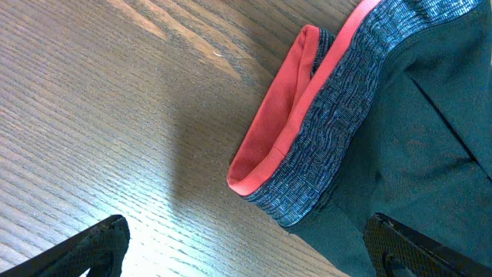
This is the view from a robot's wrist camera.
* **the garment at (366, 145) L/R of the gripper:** right
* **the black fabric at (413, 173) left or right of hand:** right
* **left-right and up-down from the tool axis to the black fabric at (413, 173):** right: 5.2 inches / down: 1.5 inches
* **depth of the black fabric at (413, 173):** 7.7 inches
